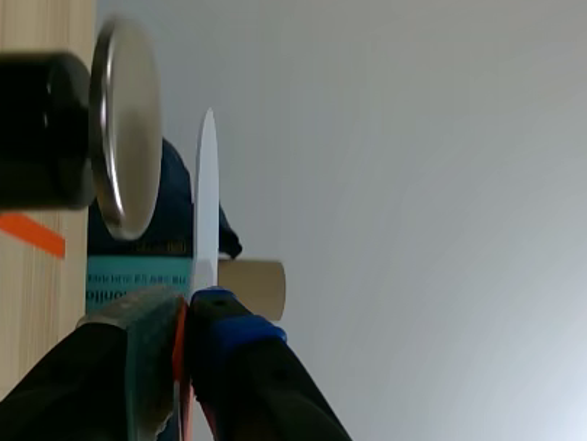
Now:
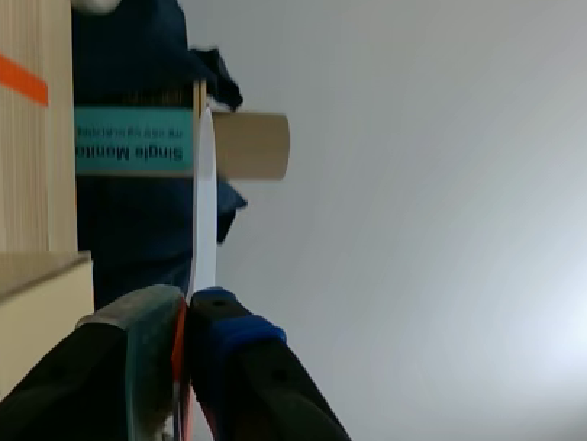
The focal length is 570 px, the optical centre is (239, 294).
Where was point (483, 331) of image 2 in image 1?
out of view
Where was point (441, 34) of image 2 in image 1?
[422, 185]
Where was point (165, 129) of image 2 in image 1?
[170, 276]
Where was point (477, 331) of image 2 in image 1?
out of view
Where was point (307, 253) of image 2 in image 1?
hidden
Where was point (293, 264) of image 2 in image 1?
hidden
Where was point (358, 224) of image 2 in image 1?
[354, 357]
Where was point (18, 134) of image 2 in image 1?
[36, 284]
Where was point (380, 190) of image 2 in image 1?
[374, 325]
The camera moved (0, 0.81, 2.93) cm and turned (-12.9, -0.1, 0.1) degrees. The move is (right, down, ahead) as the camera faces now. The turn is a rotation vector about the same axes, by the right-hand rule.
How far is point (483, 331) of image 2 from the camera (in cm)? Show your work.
Same point in image 1: out of view, so can't triangulate
Depth by eye ≈ 171.1 cm
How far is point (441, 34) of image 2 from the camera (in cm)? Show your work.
Same point in image 1: (422, 185)
Lens distortion: small
With the camera's turn undone = (422, 185) rotated by (12.9, 0.1, -0.1) degrees = (436, 43)
Disparity in y = 43 - 34 = 9 px, too small to triangulate
Depth by eye ≈ 100.5 cm
